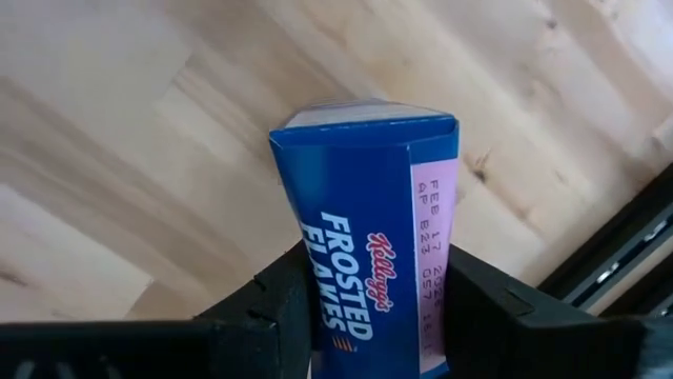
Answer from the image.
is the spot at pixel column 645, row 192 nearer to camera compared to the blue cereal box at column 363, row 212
no
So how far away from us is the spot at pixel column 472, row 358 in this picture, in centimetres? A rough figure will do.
7 cm
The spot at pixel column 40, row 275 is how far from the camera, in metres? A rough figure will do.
0.21 m
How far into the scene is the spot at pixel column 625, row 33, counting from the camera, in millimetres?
189 mm
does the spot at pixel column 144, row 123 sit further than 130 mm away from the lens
yes
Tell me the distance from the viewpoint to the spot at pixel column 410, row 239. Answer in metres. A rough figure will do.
0.08 m
